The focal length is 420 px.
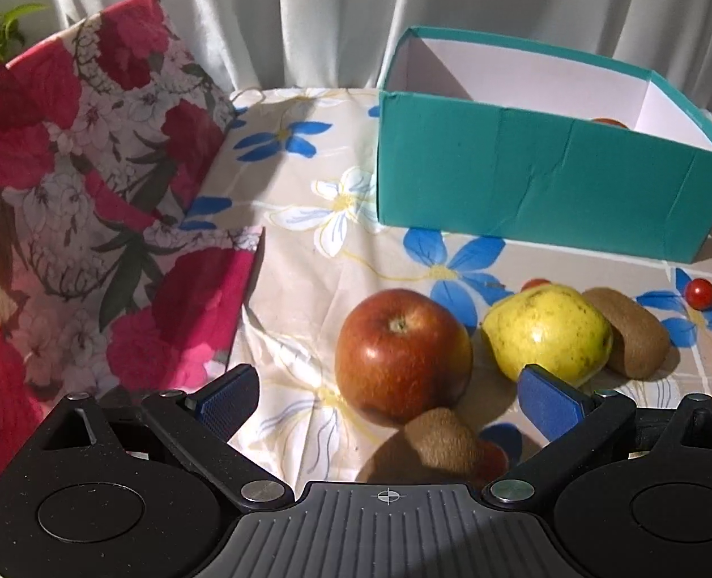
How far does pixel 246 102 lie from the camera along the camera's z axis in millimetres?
496

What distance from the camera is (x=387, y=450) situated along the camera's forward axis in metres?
0.170

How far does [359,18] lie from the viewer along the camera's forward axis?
440 mm

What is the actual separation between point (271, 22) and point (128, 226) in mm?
339

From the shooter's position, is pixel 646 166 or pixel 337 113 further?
pixel 337 113

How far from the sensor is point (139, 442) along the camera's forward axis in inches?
3.44

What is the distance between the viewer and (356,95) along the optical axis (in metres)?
0.498

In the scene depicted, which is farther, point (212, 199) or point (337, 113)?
point (337, 113)

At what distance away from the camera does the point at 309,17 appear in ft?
1.412

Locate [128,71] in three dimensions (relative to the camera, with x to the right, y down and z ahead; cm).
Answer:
(-20.7, -18.8, 30.2)

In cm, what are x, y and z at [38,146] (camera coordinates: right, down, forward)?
(-22.2, -9.3, 22.0)

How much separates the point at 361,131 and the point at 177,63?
8.33 inches

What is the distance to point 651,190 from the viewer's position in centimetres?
24.7

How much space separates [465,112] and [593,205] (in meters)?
0.120

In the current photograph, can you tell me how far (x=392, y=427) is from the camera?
20.1cm

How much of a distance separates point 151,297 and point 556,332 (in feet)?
0.861

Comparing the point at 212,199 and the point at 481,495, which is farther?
the point at 212,199
